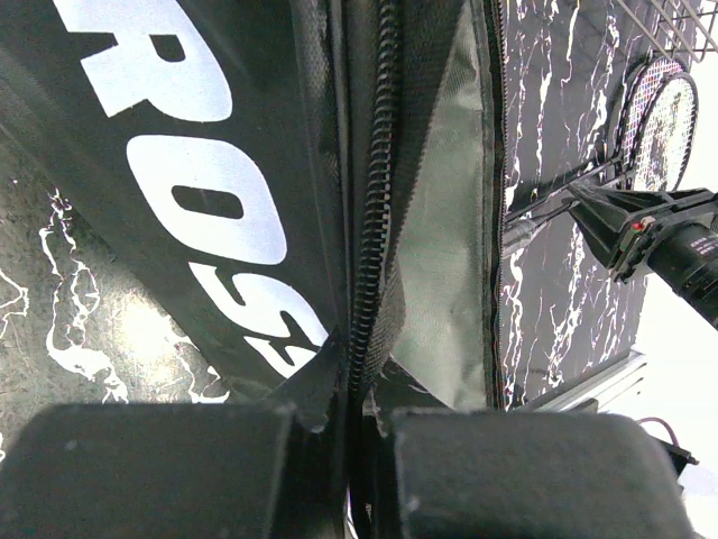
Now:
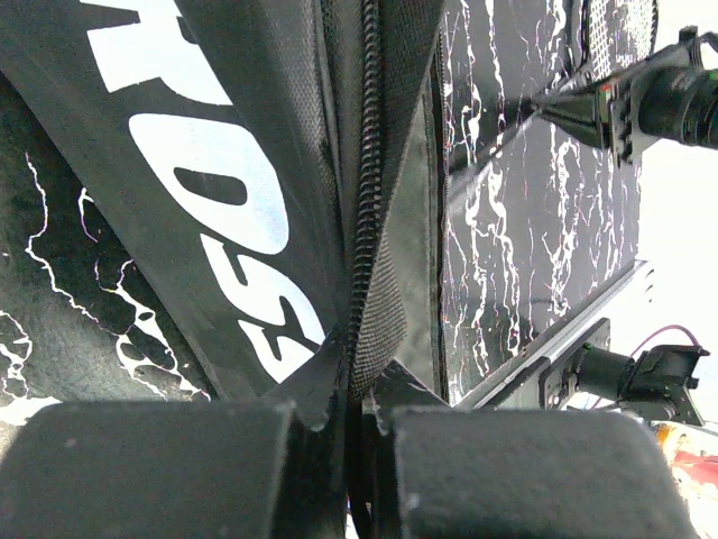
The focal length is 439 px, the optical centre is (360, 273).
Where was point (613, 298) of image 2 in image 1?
[604, 381]
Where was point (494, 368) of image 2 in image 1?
hidden
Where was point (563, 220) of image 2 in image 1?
[572, 297]
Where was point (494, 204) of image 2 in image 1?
[513, 268]
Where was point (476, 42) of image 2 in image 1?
[526, 121]
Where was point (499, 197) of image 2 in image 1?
[519, 262]
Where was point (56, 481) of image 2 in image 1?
on the gripper
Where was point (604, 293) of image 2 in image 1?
[597, 375]
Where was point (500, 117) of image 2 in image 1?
[534, 191]
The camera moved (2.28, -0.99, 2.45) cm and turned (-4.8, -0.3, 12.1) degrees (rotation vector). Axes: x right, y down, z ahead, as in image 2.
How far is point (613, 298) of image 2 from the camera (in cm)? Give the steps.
Same point in image 1: (604, 381)
Lens distortion: small
Corrected for the turn = (604, 381) rotated by (4.8, 0.3, -12.1) degrees = (617, 290)
Shift in y = 290 − 298 = -8 px, too small to triangulate
Depth ≈ 66.6 cm
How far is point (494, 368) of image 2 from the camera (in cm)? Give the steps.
Same point in image 1: hidden, so can't triangulate
Depth ≈ 46.9 cm
